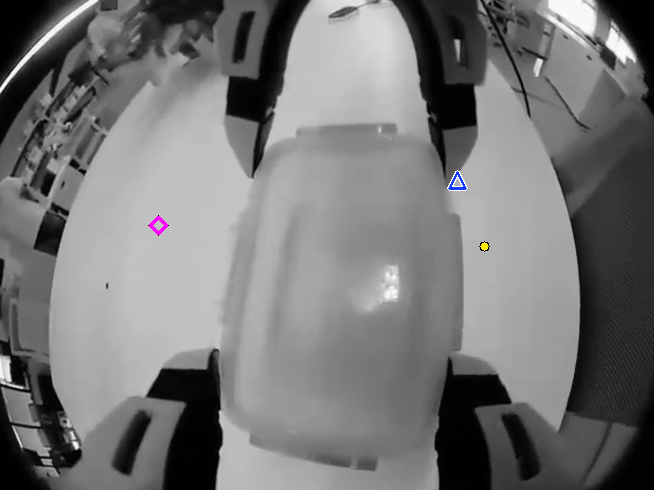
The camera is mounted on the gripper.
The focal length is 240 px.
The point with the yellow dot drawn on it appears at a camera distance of 15.8 centimetres.
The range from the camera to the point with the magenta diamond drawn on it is 24.3 centimetres.
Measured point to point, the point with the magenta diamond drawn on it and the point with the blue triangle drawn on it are 33.8 centimetres apart.
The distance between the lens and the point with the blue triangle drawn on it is 18.0 centimetres.
